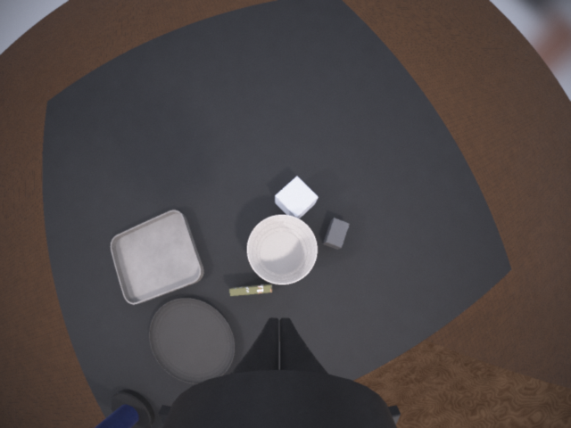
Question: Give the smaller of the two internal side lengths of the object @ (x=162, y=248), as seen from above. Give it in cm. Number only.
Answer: 12.0

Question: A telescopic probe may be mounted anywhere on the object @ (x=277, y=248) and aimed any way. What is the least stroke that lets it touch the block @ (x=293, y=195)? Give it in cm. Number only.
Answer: 0.8

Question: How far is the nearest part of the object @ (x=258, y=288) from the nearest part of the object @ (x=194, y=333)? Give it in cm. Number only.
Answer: 3.7

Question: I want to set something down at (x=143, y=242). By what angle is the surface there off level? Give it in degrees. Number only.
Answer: 0

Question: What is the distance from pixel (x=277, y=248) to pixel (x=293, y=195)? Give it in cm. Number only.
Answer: 8.7

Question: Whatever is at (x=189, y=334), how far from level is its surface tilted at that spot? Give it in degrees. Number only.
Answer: 0

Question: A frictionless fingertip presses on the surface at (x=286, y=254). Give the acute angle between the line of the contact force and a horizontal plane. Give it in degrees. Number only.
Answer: 90

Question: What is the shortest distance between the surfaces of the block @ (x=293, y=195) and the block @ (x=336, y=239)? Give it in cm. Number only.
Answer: 3.9

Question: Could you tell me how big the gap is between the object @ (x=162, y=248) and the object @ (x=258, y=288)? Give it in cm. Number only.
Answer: 5.4

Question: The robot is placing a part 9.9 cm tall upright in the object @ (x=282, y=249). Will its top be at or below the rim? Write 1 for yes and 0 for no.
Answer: 0

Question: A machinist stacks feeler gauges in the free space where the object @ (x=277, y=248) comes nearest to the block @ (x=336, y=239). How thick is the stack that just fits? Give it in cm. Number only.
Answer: 2.5

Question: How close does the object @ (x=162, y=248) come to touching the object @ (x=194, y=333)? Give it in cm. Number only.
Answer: 1.4

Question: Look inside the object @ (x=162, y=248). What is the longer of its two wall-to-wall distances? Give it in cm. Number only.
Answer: 14.9

